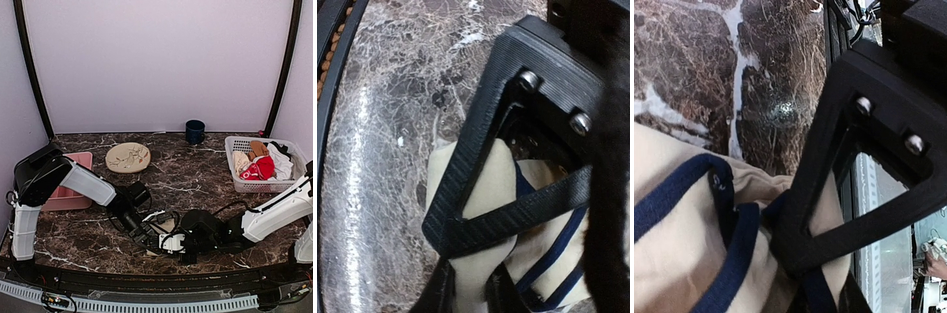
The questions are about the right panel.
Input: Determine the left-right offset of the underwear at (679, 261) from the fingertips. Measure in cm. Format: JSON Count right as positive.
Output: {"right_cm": -4.5}
